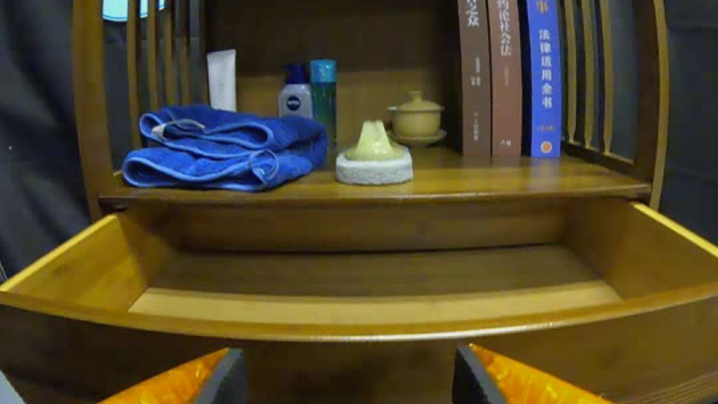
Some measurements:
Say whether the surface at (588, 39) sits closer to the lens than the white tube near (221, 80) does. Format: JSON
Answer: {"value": true}
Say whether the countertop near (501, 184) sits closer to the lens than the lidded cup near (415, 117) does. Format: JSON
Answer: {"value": true}
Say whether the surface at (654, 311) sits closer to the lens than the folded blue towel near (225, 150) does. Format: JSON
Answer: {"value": true}
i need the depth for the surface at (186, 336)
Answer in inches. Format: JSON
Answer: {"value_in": 6.9}
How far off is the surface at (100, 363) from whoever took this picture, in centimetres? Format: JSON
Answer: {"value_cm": 18.5}
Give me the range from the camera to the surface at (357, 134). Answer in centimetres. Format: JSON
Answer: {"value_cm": 68.7}
